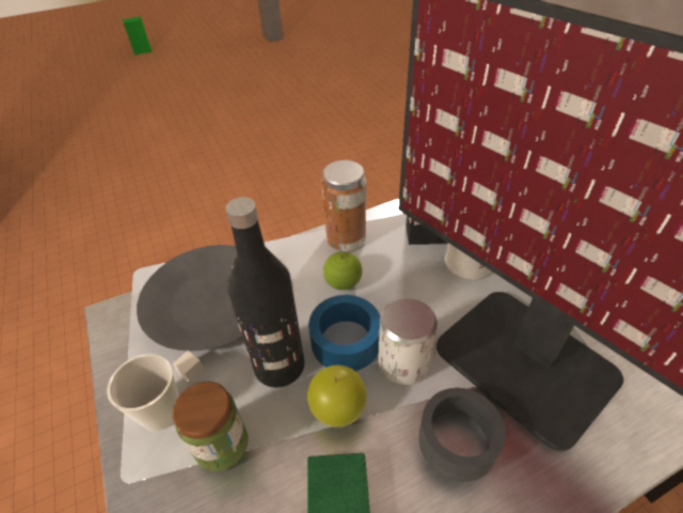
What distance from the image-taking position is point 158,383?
63.2 centimetres

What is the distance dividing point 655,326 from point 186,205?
1.812 metres

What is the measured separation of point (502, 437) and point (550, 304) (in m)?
0.172

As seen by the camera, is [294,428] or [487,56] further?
[294,428]

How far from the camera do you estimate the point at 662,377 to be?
19.48 inches

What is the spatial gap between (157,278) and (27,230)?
148.2 cm

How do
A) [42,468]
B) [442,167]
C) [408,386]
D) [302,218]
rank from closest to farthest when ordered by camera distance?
1. [442,167]
2. [408,386]
3. [42,468]
4. [302,218]

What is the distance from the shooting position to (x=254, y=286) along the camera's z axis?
0.510 metres

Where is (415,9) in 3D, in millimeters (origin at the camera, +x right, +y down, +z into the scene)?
(82, -274, 506)

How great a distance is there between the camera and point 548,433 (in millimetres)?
583

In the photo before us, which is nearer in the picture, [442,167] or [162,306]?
[442,167]

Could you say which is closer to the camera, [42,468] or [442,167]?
[442,167]

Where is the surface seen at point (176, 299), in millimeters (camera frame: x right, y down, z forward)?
(-277, 72, 767)

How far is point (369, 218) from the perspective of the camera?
2.961 ft

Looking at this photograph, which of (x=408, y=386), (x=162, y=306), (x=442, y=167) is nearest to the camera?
(x=442, y=167)

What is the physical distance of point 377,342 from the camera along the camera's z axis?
0.656 metres

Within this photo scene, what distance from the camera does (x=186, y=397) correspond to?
20.79 inches

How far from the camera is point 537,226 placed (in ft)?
1.716

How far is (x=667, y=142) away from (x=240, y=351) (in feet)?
1.906

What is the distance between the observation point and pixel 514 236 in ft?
1.828

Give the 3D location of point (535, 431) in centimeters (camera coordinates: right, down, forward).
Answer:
(24.8, 22.4, 58.6)

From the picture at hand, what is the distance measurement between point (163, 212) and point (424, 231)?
1.440 meters

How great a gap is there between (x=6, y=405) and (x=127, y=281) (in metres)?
0.515
